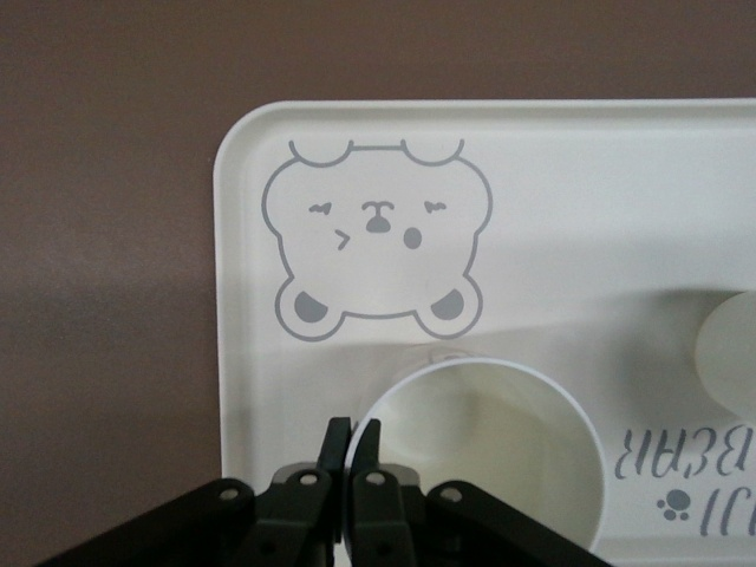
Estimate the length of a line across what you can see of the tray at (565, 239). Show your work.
Real size ≈ 21.8 cm
Edge pixels: (219, 332), (696, 332)
Size in pixels = 696 − 219 = 477 px
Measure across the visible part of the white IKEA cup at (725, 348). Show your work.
Real size ≈ 4.6 cm
Edge pixels: (725, 301), (725, 406)
Size in pixels = 406 − 301 = 105 px
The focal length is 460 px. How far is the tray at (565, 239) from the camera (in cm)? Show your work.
Depth = focal length × real size ÷ size in pixels = 460 × 21.8 ÷ 477 = 21.0 cm
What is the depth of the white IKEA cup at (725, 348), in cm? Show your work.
Depth = focal length × real size ÷ size in pixels = 460 × 4.6 ÷ 105 = 20.2 cm
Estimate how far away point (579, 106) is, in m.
0.200
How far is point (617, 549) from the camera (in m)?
0.214
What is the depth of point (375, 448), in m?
0.140
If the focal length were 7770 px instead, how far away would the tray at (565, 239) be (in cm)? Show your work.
Depth = focal length × real size ÷ size in pixels = 7770 × 21.8 ÷ 477 = 355.1 cm
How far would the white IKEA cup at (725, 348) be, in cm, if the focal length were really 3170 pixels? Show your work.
Depth = focal length × real size ÷ size in pixels = 3170 × 4.6 ÷ 105 = 138.9 cm
